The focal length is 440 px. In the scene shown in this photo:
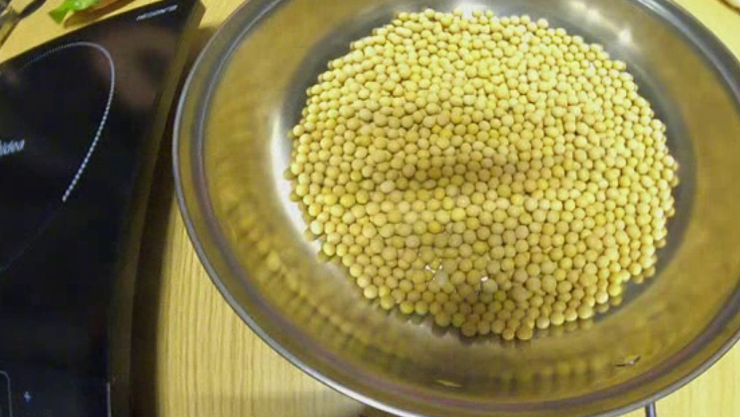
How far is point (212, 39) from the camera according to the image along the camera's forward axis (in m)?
0.184

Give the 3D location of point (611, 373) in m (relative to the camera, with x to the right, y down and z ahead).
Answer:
(0.090, 0.067, 0.129)

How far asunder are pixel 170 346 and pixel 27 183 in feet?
0.452

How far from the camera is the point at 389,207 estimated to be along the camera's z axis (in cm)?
19.5

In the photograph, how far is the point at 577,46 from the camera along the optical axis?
0.219 metres

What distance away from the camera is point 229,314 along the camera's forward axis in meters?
0.198

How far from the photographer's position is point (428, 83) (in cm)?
22.2

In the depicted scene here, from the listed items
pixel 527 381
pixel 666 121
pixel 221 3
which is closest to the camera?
pixel 527 381

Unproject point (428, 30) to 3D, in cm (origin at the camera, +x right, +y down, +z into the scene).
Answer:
(3.5, -12.2, 23.7)

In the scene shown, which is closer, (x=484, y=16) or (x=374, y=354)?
(x=374, y=354)

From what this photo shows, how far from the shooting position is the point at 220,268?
0.466 feet

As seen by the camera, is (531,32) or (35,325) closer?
(35,325)

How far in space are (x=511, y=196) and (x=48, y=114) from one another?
27.9 centimetres

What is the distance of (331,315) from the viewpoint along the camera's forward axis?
0.163 metres

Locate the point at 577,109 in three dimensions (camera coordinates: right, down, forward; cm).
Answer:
(11.1, -6.3, 20.8)

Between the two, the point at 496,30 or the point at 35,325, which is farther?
the point at 496,30

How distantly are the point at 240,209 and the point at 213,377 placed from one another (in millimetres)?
95

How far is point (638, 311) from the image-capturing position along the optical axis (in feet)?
0.505

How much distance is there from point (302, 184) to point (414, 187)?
0.176ft

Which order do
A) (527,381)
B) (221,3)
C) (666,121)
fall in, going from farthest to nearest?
1. (221,3)
2. (666,121)
3. (527,381)

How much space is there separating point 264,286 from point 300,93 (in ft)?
0.419

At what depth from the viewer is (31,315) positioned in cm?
15.4

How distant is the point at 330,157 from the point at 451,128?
6.3 cm
